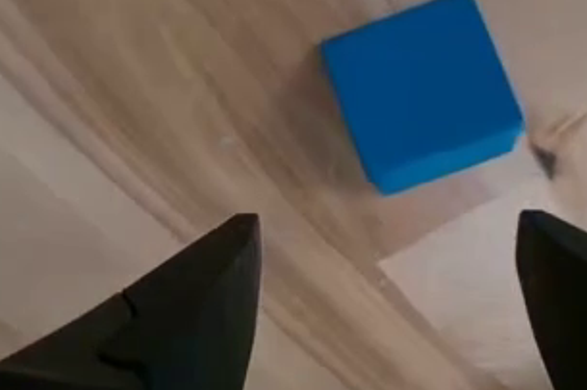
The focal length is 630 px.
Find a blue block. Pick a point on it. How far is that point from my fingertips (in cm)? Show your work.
Where the fingertips would meet: pixel (397, 236), depth ~ 10.9 cm
Blue block: pixel (412, 64), depth ~ 11.9 cm
Forward = object depth - fingertip depth = 11.9 - 10.9 = 1.0 cm
Right of the fingertips ~ 0.4 cm
Down from the fingertips ~ -3.1 cm
Straight-line distance = sqrt(forward**2 + right**2 + down**2) = sqrt(1.0**2 + 0.4**2 + (-3.1)**2) = 3.3 cm
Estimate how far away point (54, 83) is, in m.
0.125
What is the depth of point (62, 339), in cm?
6.4
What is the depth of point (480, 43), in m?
0.118
